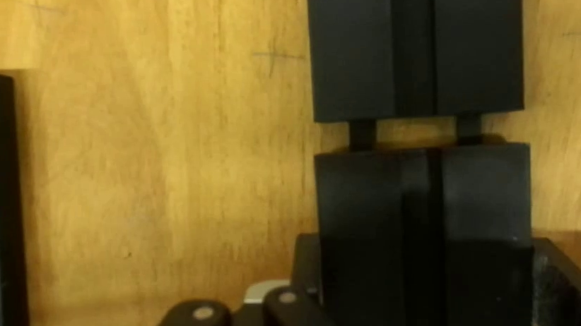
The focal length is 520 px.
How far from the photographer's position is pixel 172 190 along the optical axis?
0.184 m

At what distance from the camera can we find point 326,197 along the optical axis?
6.15 inches

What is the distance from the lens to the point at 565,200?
0.538 ft

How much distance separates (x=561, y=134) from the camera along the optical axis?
0.536 feet

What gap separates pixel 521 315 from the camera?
149 mm

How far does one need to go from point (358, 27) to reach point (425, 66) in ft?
0.078

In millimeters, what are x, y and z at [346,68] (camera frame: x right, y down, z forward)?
(17, -28, 157)

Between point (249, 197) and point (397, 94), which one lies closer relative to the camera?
point (397, 94)

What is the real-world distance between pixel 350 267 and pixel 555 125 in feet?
0.267

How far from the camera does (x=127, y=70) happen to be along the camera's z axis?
0.606 ft

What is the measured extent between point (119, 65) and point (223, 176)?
2.06 inches

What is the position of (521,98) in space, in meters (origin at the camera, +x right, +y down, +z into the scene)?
(0.069, -0.019, 0.151)

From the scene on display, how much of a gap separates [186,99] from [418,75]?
0.078m

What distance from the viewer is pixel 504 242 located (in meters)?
0.149

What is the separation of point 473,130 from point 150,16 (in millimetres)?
115

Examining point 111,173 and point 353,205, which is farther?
point 111,173

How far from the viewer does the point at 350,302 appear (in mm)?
157

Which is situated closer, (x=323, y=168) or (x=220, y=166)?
(x=323, y=168)

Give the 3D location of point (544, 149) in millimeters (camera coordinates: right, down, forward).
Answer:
(83, -4, 164)

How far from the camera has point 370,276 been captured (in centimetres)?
15.5

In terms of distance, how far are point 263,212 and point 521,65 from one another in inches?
3.74
